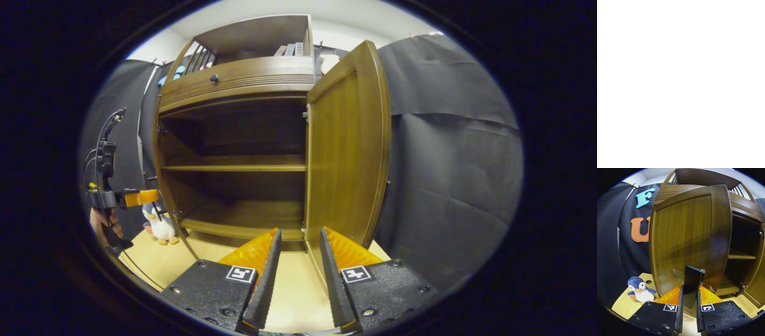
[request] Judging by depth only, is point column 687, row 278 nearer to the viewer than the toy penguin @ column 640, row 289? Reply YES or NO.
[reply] YES
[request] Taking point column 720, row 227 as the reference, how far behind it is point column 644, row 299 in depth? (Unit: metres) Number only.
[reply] 0.205
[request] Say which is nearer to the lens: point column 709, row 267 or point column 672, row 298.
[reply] point column 672, row 298
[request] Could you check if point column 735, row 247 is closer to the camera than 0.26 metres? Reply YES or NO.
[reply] NO
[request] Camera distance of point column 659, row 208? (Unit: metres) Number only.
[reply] 0.202
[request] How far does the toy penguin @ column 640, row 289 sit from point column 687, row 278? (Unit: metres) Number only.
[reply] 0.319
